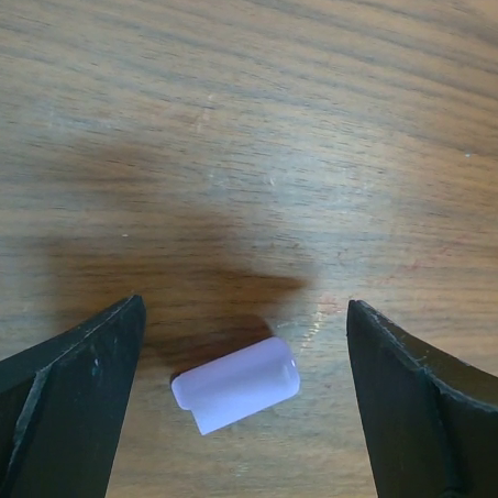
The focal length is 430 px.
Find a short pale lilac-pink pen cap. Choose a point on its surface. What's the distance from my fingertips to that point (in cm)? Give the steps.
Where the fingertips would meet: pixel (243, 308), depth ≈ 14.8 cm
Short pale lilac-pink pen cap: pixel (246, 382), depth ≈ 14.7 cm
Forward = object depth − fingertip depth = 14.7 − 14.8 = -0.1 cm
Right of the fingertips ≈ 0.1 cm
Down from the fingertips ≈ 2.5 cm
Total distance = √(forward² + right² + down²) = √((-0.1)² + 0.1² + 2.5²) = 2.5 cm
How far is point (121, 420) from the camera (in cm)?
12.6
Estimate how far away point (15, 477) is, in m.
0.07
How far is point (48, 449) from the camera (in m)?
0.08
